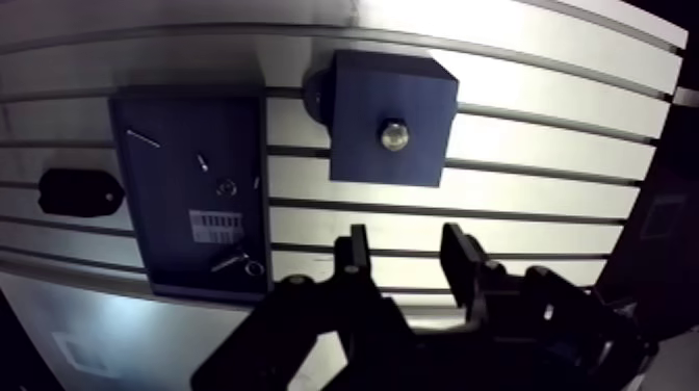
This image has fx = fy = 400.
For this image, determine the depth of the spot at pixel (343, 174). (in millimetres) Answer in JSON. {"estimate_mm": 257}
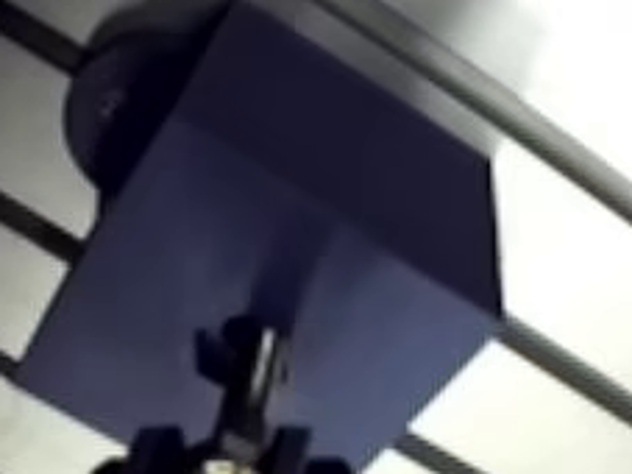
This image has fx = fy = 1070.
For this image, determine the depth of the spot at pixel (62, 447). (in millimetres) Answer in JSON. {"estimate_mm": 327}
